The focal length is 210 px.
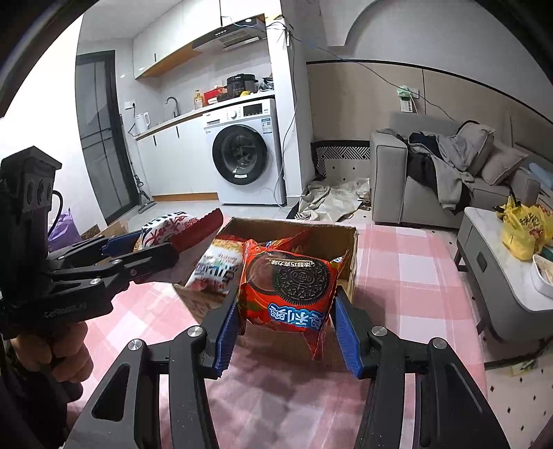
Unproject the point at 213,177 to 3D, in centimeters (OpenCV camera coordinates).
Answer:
(-78.0, -65.5, 208.3)

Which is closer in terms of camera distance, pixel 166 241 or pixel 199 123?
pixel 166 241

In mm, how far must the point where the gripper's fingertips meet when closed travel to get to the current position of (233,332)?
46

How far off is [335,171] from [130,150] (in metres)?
2.68

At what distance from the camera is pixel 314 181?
81.26 inches

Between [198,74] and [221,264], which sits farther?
[198,74]

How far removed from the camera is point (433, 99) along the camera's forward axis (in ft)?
4.45

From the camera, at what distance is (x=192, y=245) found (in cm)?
18.3

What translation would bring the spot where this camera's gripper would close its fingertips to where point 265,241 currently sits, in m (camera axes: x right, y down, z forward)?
(-0.037, -0.032, 0.234)

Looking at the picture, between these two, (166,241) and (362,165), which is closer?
(166,241)

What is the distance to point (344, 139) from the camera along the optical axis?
1.98 meters

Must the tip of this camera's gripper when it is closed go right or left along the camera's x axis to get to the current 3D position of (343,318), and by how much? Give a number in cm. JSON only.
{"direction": "right", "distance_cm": 2.5}

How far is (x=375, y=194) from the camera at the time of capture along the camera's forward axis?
1.36 m

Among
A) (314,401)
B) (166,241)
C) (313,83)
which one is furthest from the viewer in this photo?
(313,83)

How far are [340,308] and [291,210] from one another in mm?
1666

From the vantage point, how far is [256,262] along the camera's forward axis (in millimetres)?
124

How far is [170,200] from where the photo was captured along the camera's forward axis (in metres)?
2.51

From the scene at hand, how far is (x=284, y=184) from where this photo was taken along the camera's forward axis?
1.86m

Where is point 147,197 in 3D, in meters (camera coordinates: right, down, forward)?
(-1.969, -0.584, 2.469)

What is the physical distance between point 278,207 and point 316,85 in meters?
1.35

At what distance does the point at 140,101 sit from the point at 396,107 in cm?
317.8

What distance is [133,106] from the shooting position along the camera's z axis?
1867 millimetres

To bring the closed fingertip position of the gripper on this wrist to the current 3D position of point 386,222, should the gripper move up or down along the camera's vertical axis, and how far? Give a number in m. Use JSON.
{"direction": "up", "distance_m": 0.158}

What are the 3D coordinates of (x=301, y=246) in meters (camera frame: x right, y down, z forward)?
(0.023, 0.012, 0.331)

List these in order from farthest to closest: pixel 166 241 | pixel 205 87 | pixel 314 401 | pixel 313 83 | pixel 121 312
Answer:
pixel 205 87
pixel 313 83
pixel 121 312
pixel 314 401
pixel 166 241

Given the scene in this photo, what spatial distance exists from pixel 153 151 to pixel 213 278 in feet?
9.04

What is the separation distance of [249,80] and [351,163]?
1410 mm
